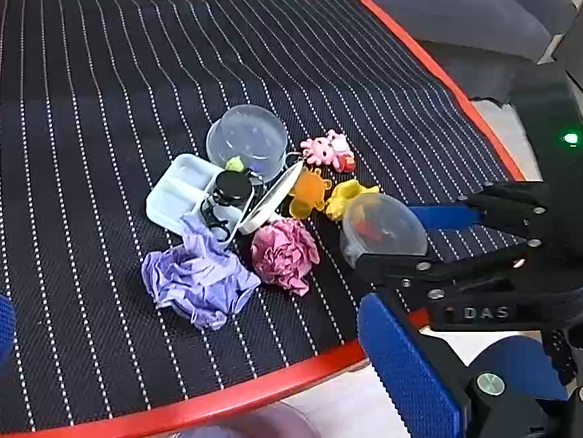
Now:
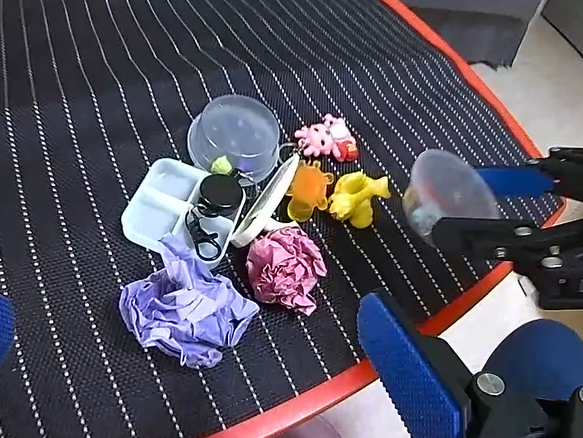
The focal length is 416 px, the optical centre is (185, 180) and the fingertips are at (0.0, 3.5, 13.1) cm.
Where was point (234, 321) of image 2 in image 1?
[238, 291]
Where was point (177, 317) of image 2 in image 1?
[192, 281]
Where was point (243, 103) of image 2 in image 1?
[258, 113]
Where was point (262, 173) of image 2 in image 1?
[269, 174]
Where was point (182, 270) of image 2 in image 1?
[199, 243]
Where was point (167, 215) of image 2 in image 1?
[185, 202]
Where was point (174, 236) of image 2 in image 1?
[192, 216]
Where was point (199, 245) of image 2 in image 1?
[211, 228]
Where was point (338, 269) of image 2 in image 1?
[329, 261]
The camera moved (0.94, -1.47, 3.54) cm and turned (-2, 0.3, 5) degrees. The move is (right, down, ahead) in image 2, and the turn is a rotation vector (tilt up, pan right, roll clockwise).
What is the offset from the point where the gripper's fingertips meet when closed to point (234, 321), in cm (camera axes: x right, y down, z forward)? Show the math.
In image 1: (238, 291)
Lens distortion: small
Without the rotation = (238, 291) rotated by (2, -0.3, -5) degrees = (244, 271)
Shift in y = 271 - 321 = -50 px
Pixels from centre = 271 - 180 = 91 px
Depth = (focal length * move down - pixels from centre * move ahead) / shift = (416 * (-1.47) - 91 * 3.54) / (-50) = (-611.52 - 322.14) / (-50) = -933.66 / (-50) = 18.7 cm
Right of the camera: about 2.3 cm
Down from the camera: about 6.6 cm
Offset = (right, down, depth) - fingertips = (2.3, 6.6, 18.7) - (0.0, 3.5, 13.1) = (2.3, 3.1, 5.6) cm
Between the fingers? no
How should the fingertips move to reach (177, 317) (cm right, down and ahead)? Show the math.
In image 1: (192, 281)
Lens distortion: small
Without the rotation = (192, 281) rotated by (2, -0.3, -5) degrees = (198, 265)
Shift in y = 265 - 317 = -52 px
Pixels from centre = 265 - 180 = 85 px
Depth = (focal length * move down - pixels from centre * move ahead) / shift = (416 * (-1.47) - 85 * 3.54) / (-52) = (-611.52 - 300.9) / (-52) = -912.42 / (-52) = 17.5 cm
Right of the camera: about -0.4 cm
Down from the camera: about 6.0 cm
Offset = (right, down, depth) - fingertips = (-0.4, 6.0, 17.5) - (0.0, 3.5, 13.1) = (-0.4, 2.5, 4.4) cm
Between the fingers? no
